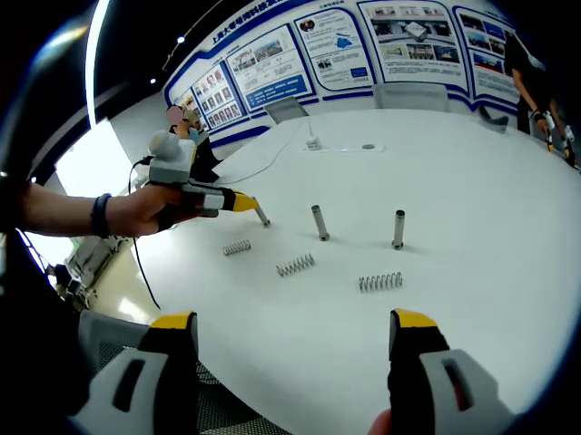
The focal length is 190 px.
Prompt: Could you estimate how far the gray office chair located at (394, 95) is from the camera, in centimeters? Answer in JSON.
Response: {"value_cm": 73.4}

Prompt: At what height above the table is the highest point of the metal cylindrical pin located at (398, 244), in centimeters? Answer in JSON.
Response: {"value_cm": 5.7}

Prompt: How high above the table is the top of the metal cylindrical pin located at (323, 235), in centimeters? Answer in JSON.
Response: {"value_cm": 5.7}

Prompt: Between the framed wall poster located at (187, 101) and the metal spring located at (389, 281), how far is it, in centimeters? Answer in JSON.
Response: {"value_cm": 440.9}

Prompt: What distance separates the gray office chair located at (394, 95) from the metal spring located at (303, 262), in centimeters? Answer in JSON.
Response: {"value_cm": 101.2}

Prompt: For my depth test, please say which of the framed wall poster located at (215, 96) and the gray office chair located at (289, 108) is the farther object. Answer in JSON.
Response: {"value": "framed wall poster"}

